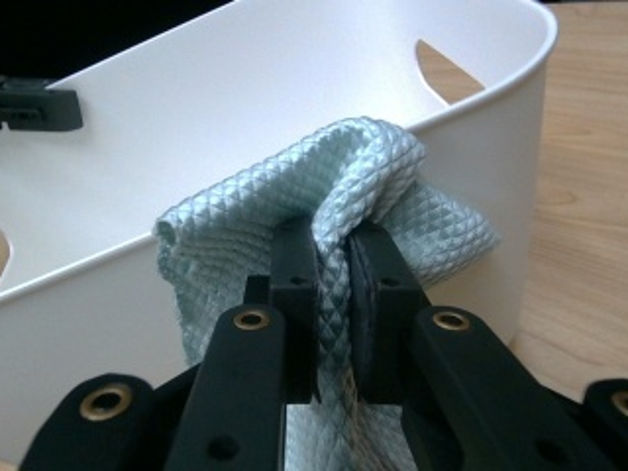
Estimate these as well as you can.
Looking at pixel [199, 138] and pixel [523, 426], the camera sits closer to pixel [523, 426].
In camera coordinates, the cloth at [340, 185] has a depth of 9.9 centimeters.
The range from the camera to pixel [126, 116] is 26.2 centimeters.
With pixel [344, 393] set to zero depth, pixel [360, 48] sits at 16.6 centimeters.
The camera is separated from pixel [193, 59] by 25.1 centimeters.
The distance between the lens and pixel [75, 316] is 10.9 centimeters.
